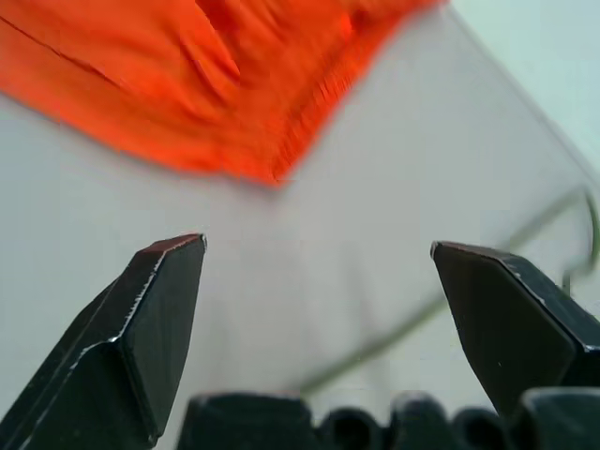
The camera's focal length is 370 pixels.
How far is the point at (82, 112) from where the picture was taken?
about 16.5 centimeters

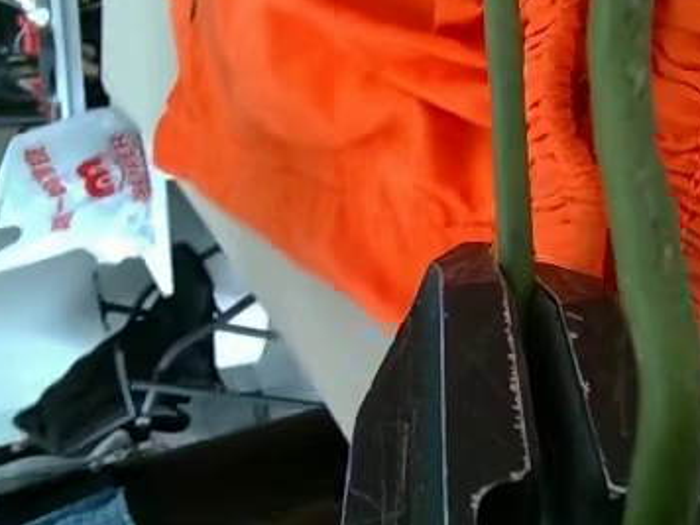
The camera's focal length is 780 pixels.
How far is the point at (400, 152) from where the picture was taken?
about 17.5 centimeters

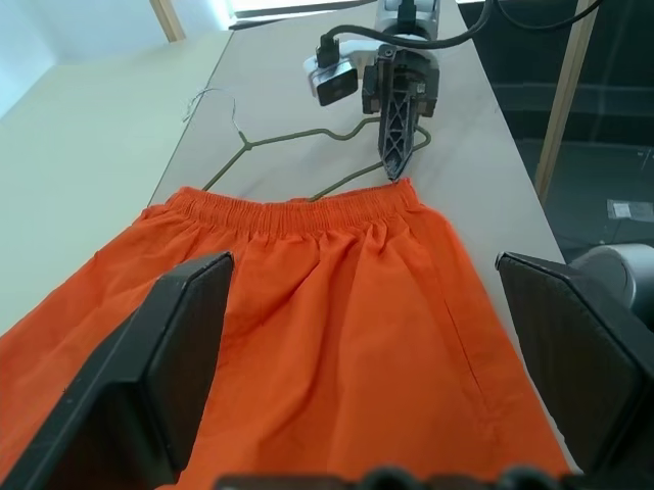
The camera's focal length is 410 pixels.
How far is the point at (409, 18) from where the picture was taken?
about 34.9 centimeters

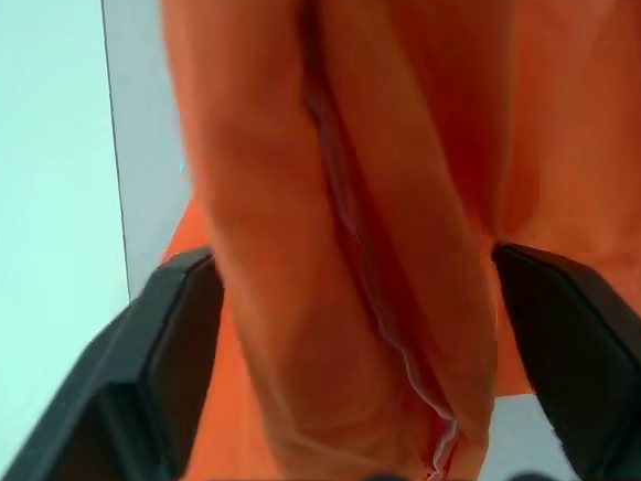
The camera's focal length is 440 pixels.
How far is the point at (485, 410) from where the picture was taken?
about 9.7 centimeters

